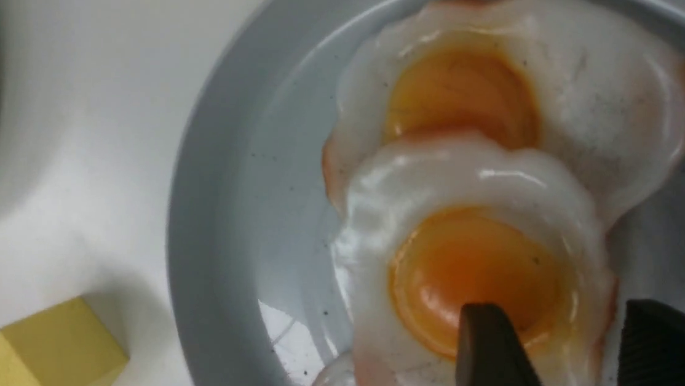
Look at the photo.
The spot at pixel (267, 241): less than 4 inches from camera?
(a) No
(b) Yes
(a) No
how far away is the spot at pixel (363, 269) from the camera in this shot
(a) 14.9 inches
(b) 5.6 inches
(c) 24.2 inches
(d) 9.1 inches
(b) 5.6 inches
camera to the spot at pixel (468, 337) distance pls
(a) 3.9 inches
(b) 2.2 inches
(a) 3.9 inches
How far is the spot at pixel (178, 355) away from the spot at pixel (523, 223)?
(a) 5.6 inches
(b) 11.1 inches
(a) 5.6 inches
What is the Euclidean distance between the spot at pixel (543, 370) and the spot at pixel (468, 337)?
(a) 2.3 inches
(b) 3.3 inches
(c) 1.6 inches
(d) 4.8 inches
(c) 1.6 inches
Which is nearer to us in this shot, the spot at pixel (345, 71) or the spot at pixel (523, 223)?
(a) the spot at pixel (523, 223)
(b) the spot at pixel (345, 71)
(a) the spot at pixel (523, 223)
